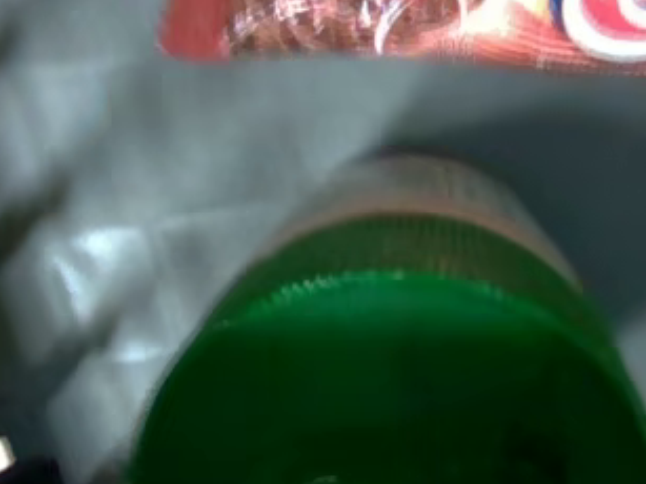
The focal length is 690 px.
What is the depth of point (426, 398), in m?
0.082
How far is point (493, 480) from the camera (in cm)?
8.5
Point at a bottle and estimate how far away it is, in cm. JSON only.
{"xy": [396, 476], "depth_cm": 8.5}
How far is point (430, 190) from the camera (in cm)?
11.0
